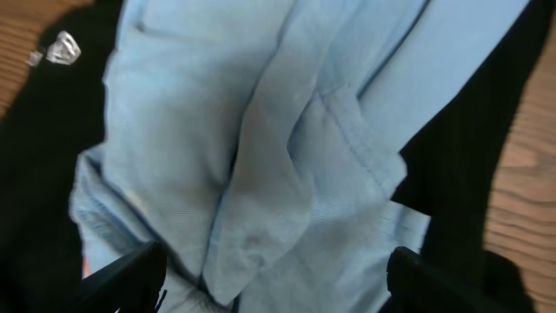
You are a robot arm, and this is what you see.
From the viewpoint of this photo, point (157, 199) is 5.3 inches away.
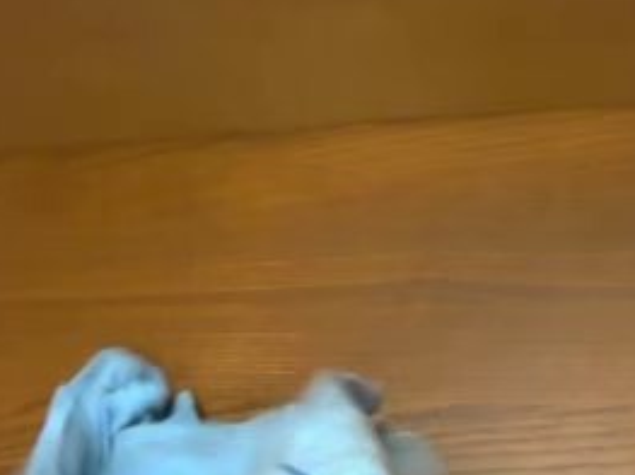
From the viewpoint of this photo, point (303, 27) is 23.5 inches away.
